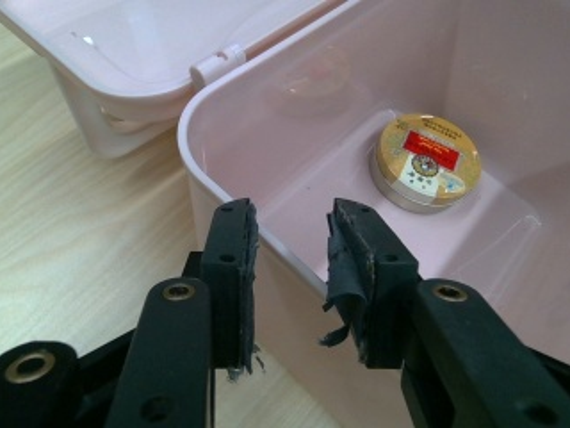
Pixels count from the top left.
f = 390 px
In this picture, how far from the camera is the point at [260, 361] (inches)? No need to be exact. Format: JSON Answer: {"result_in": 8}
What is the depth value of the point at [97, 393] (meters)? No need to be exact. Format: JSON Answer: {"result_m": 0.06}
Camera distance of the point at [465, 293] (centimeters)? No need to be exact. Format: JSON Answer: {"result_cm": 7}
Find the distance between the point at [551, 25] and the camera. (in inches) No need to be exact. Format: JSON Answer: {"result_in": 8}
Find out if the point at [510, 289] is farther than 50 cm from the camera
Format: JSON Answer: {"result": false}
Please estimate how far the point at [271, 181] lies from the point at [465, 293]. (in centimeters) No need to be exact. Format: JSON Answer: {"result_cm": 18}
